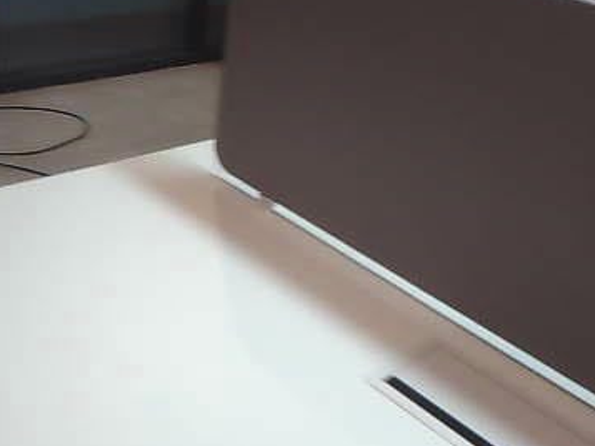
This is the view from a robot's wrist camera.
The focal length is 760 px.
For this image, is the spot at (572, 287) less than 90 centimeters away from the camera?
Yes.
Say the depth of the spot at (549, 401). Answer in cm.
72.1 centimeters.
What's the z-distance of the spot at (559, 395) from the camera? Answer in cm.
73.1 centimeters.
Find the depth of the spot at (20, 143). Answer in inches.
101.3 inches.
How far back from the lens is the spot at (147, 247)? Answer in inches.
33.8 inches.
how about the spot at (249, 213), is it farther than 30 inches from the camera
Yes.
